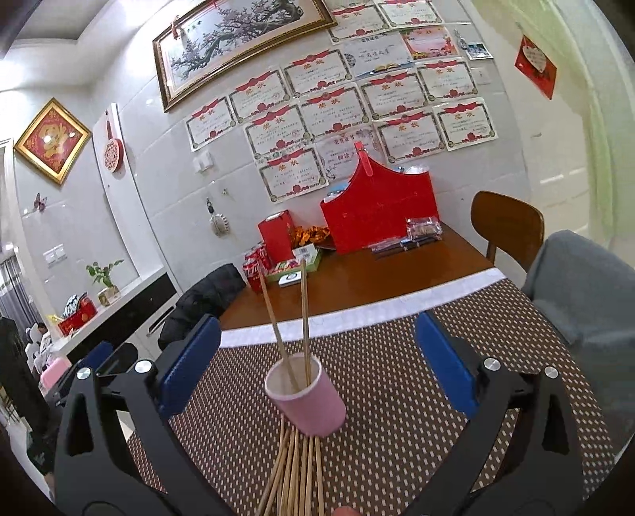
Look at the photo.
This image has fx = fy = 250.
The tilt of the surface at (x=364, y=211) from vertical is 3°.
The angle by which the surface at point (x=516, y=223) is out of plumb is 21°.
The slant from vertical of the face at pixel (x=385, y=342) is 90°.
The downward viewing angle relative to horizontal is 19°.
